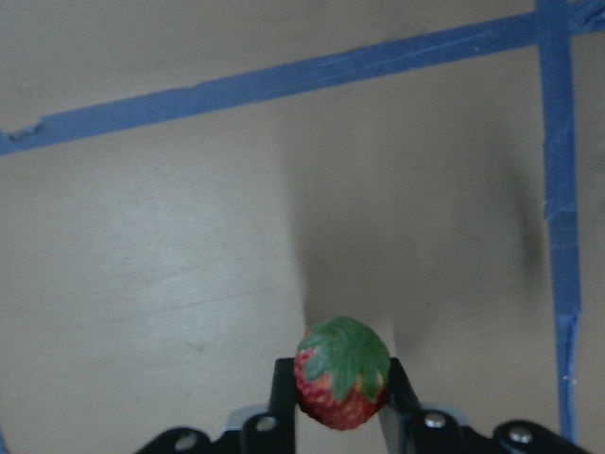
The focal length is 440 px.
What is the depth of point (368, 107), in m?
0.149
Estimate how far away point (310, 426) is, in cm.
18.3
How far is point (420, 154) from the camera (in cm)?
15.2
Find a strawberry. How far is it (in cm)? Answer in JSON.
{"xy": [341, 359], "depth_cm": 12.6}
